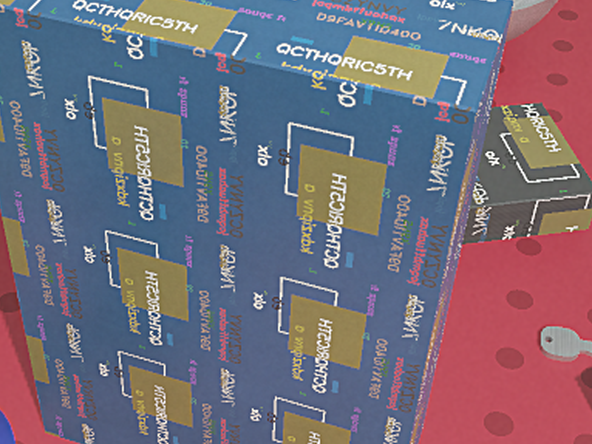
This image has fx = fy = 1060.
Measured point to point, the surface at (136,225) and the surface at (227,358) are sixty-seven millimetres apart.
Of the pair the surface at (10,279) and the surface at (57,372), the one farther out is the surface at (10,279).
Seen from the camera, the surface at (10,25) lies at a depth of three hundred twenty-seven millimetres.
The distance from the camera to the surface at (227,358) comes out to four hundred one millimetres.
